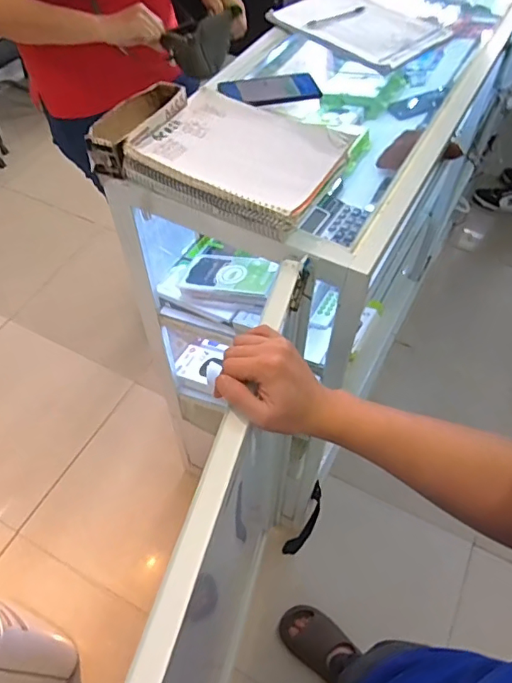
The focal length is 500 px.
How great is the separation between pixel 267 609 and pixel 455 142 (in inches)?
50.55

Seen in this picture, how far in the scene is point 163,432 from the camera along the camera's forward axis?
1.702 metres

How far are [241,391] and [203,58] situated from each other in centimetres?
90.3

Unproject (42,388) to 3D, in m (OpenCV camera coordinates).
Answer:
(-0.769, 0.170, 1.795)

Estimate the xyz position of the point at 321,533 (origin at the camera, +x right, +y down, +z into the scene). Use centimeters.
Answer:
(18.2, 53.7, 140.6)

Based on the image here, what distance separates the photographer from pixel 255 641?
129.4 cm

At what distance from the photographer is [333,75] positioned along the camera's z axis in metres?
1.354

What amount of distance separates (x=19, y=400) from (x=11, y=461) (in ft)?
0.758

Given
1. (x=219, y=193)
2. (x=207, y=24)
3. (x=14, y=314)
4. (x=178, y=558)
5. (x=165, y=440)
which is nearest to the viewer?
(x=178, y=558)

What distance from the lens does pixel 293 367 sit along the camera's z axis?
50.5cm

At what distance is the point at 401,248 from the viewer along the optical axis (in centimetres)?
141.6

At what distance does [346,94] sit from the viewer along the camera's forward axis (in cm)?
134.2

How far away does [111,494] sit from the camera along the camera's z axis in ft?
5.195

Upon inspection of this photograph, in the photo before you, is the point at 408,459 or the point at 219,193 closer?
the point at 408,459

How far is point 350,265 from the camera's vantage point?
2.006ft

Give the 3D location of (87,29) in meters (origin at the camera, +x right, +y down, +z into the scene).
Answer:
(-0.349, -0.644, 1.039)

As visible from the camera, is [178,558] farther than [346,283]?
No

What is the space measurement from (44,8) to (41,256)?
1353 mm

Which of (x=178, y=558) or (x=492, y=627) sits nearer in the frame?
(x=178, y=558)

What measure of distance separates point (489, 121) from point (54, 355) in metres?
1.869

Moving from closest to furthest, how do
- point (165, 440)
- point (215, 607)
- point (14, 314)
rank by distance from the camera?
point (215, 607) < point (165, 440) < point (14, 314)

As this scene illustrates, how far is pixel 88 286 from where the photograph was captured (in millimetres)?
2143

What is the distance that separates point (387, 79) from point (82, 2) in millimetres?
749
